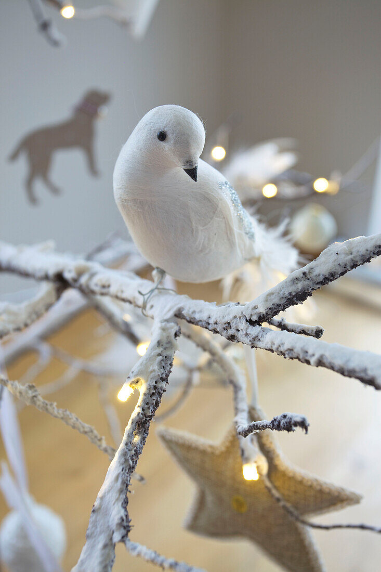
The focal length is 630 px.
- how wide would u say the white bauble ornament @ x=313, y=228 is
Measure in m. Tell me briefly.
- In reality, the white bauble ornament @ x=313, y=228 is 0.059 metres wide.
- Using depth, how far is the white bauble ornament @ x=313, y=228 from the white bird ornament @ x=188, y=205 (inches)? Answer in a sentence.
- A straight line from the white bauble ornament @ x=313, y=228 to the white bird ornament @ x=188, y=205 would be 19.7 inches long.
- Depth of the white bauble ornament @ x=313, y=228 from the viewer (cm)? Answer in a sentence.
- The camera sees the white bauble ornament @ x=313, y=228 at a depth of 72.2 centimetres.
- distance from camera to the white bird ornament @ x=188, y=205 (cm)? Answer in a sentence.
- The estimated depth of the white bird ornament @ x=188, y=205 from the camera is 24.5 centimetres.
